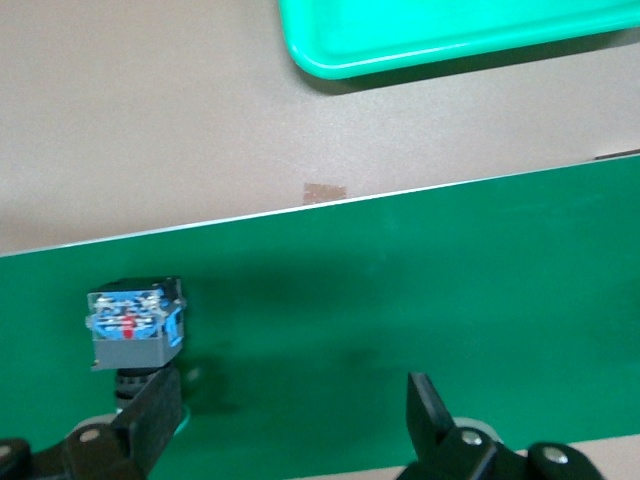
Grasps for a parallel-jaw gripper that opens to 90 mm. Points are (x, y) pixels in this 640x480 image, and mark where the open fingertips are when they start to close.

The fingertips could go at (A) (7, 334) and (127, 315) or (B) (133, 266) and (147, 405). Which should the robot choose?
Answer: B

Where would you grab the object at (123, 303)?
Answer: [[71, 329], [224, 325]]

